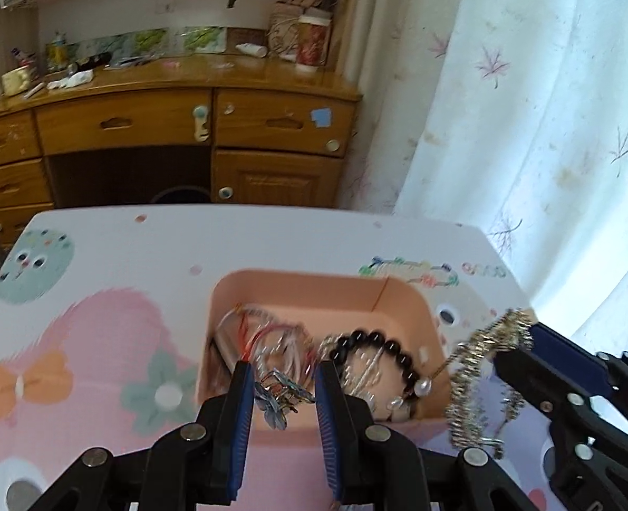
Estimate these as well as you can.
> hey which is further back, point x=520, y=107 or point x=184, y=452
point x=520, y=107
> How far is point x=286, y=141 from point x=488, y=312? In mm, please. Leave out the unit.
615
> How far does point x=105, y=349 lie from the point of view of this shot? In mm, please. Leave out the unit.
219
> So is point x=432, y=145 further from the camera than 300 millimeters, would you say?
yep
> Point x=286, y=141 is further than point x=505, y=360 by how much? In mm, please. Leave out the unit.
647
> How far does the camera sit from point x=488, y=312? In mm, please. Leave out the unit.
342
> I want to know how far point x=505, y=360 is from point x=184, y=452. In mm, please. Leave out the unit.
135
